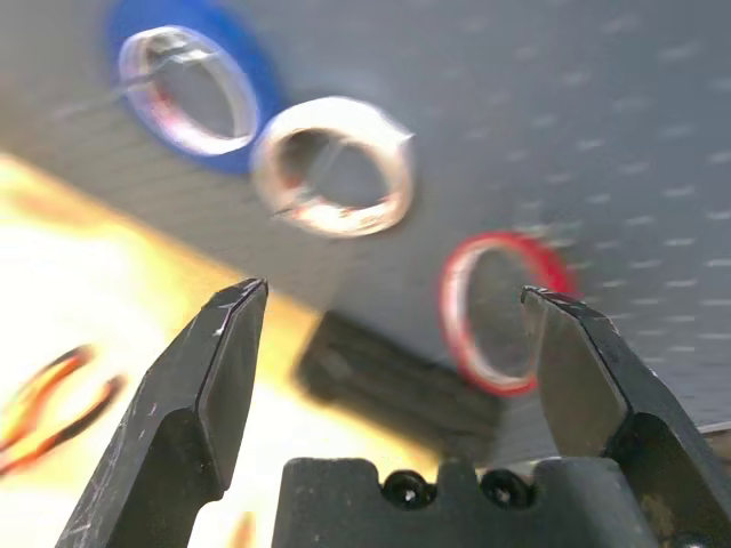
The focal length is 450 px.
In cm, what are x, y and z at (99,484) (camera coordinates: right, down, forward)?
(-3.7, 3.0, 6.5)

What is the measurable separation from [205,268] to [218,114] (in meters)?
0.221

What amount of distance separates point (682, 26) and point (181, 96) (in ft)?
0.856

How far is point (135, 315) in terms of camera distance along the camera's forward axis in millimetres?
433

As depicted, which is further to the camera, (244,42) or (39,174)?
(39,174)

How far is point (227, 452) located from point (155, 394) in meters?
0.021

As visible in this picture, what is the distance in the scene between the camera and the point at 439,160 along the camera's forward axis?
25.3 cm

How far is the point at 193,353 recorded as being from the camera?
0.289 feet

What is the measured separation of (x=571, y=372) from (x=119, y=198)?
1.497 feet

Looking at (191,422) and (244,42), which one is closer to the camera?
(191,422)

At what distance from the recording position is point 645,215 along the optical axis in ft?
0.754

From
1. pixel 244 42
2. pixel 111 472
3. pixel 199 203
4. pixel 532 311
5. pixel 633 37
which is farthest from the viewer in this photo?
pixel 199 203

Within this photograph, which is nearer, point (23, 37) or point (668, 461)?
point (668, 461)

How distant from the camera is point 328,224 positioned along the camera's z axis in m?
0.299

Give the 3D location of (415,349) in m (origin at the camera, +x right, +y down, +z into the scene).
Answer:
(0.057, 0.073, 0.441)

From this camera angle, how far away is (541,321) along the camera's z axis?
0.374 ft

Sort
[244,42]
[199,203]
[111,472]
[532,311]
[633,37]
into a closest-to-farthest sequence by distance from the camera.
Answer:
[111,472], [532,311], [633,37], [244,42], [199,203]

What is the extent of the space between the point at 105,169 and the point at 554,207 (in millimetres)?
381

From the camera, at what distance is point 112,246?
46.1 cm

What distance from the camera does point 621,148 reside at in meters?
0.208

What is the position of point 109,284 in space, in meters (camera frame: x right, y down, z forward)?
(-0.242, 0.010, 0.441)

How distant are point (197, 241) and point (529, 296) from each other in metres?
0.387

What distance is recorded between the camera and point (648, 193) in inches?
8.67
